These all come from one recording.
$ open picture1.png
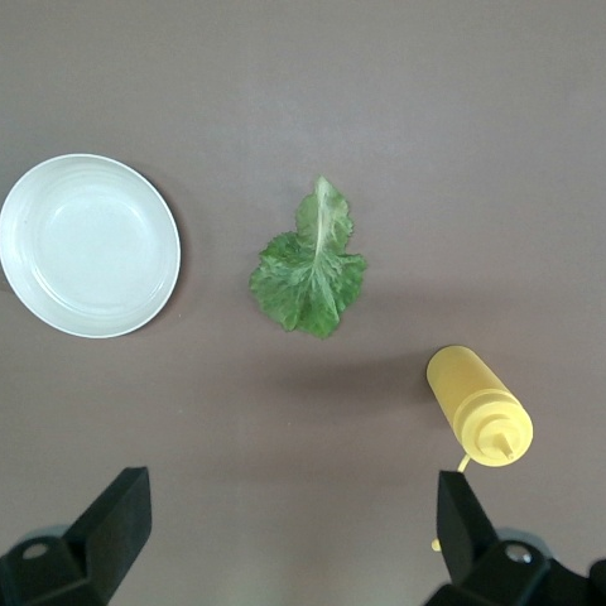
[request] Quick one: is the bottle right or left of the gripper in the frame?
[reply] right
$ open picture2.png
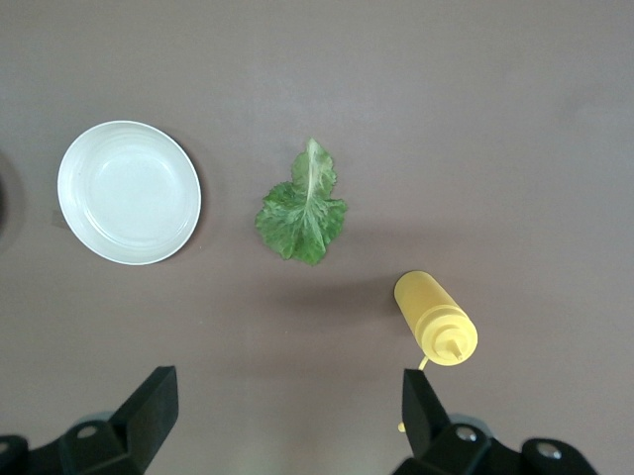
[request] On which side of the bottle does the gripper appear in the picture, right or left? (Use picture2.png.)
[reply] left
